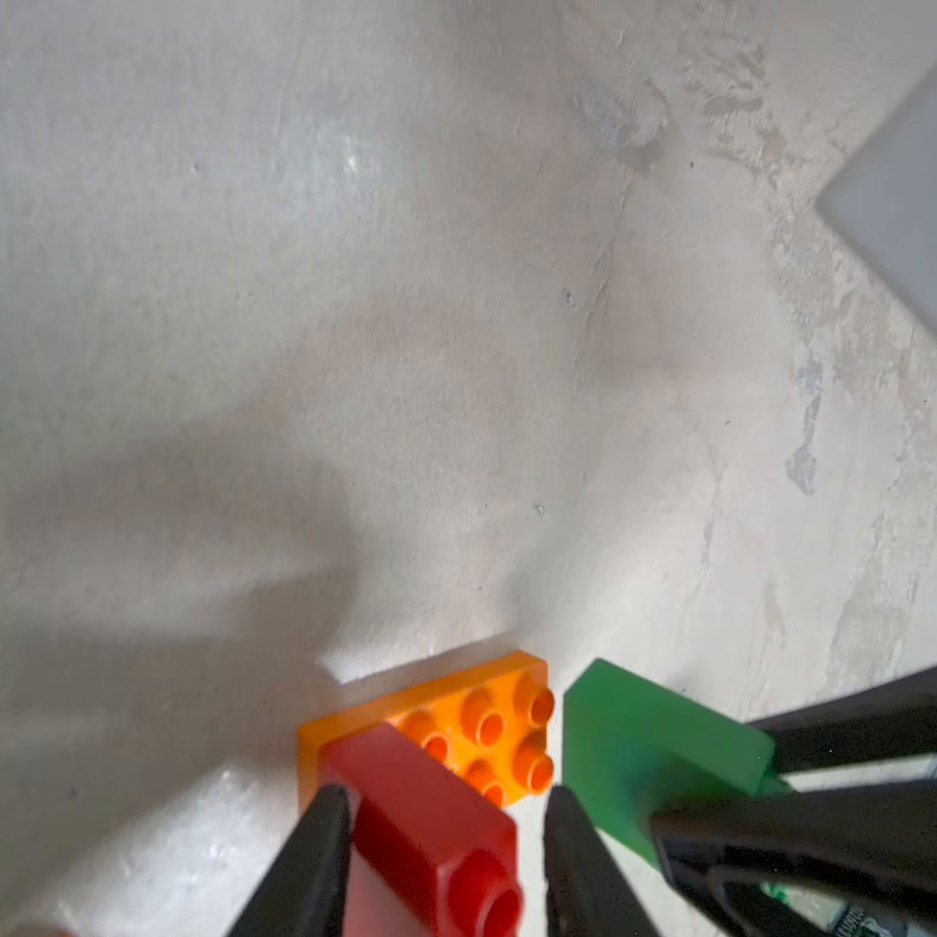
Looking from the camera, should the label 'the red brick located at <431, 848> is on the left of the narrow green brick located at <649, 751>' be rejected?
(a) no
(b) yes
a
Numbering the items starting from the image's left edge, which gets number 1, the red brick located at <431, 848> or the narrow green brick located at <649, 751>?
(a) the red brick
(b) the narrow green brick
a
